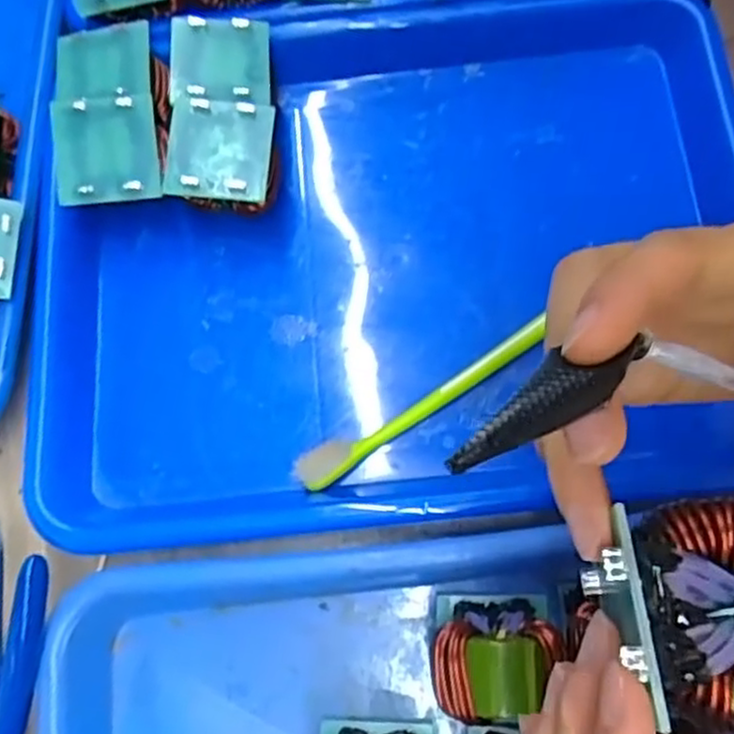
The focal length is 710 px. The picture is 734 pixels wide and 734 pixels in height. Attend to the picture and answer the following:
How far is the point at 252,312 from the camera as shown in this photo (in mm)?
344

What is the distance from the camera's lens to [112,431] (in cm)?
33.0

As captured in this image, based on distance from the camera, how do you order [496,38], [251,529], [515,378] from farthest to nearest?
[496,38], [515,378], [251,529]

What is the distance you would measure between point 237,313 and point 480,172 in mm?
140

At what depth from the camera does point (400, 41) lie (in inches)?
14.24

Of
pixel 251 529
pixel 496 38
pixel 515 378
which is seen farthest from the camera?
pixel 496 38

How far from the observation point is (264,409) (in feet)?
1.08

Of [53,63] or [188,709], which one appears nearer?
[188,709]

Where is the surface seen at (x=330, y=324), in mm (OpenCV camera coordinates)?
(-17, -21, 339)

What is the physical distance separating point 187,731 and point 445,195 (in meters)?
0.26

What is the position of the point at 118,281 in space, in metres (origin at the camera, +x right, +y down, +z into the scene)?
(-0.121, -0.042, 0.352)

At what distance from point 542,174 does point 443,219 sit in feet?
0.19

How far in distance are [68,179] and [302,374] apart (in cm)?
13.5

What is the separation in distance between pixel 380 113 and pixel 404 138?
20mm

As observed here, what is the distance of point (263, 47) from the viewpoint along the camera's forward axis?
337 mm

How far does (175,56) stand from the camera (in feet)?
1.08

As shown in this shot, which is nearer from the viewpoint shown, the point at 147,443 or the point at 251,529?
the point at 251,529

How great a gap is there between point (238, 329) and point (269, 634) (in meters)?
0.14

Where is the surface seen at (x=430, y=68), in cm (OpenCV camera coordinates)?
(3.4, -15.7, 37.0)

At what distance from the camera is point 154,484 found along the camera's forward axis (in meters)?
0.32

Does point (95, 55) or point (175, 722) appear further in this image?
point (95, 55)

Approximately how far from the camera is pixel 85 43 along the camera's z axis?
1.117 feet

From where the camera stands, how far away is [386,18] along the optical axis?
0.36 m
